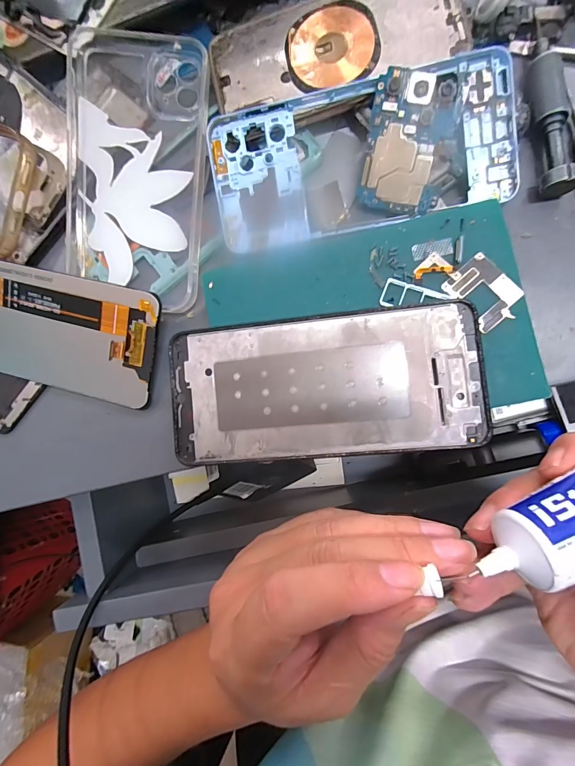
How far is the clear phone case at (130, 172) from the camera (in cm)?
21.5
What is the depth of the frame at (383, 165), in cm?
19.9
